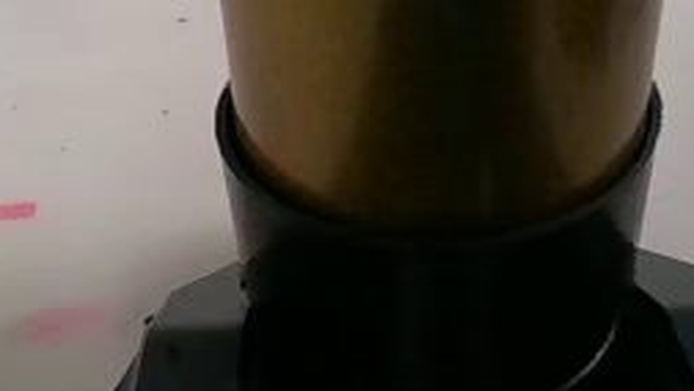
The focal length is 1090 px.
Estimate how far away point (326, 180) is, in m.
0.066
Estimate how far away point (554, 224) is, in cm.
6.6
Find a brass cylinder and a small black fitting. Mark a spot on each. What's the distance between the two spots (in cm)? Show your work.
Brass cylinder: pixel (408, 94), depth ≈ 6.1 cm
Small black fitting: pixel (430, 356), depth ≈ 7.1 cm
Gap in the image plane ≈ 1.7 cm
Depth gap = 7.1 - 6.1 = 1.0 cm
Straight-line distance = √(gap in the image plane² + depth gap²) = √(1.7² + 1.0²) = 2.0 cm
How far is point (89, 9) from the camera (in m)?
0.151
